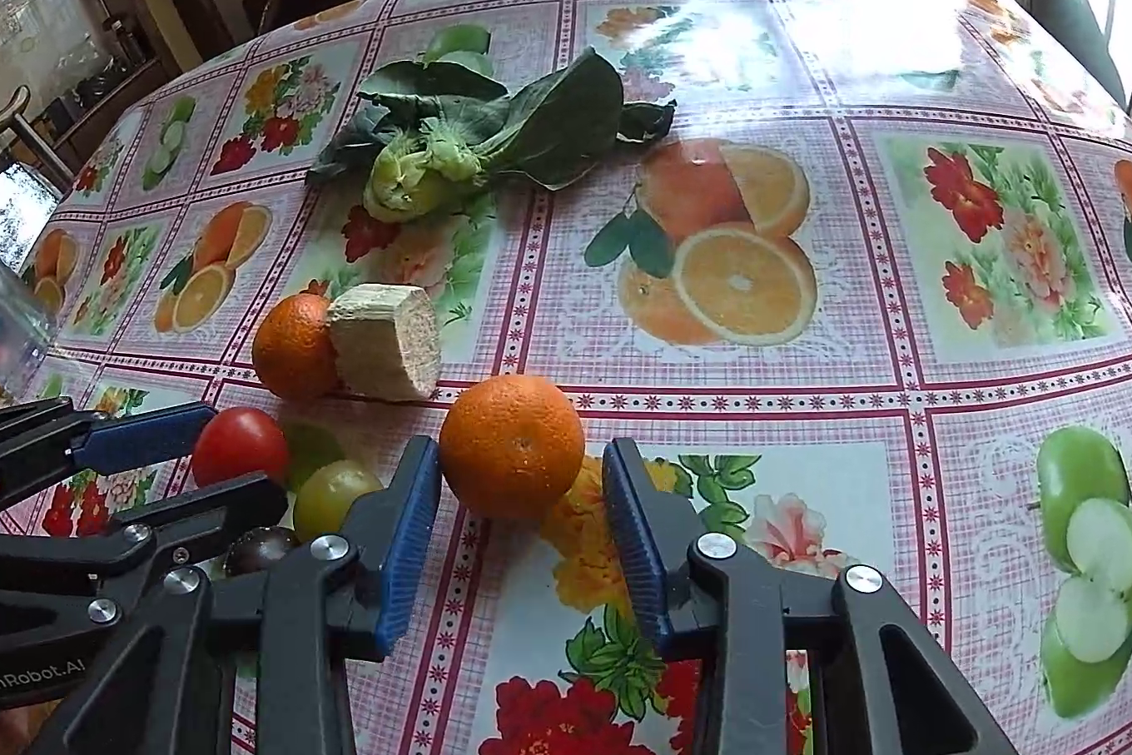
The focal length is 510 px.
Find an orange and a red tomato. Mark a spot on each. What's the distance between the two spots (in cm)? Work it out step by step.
Orange: at (512, 438), depth ≈ 11.1 cm
Red tomato: at (244, 442), depth ≈ 13.6 cm
Offset in the image plane ≈ 8.3 cm
Depth offset = 13.6 - 11.1 = 2.5 cm
Straight-line distance = √(offset in the image plane² + depth offset²) = √(8.3² + 2.5²) = 8.7 cm
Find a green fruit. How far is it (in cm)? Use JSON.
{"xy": [322, 506], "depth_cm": 12.0}
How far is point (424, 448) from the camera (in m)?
0.113
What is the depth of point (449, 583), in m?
0.119
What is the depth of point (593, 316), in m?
0.161
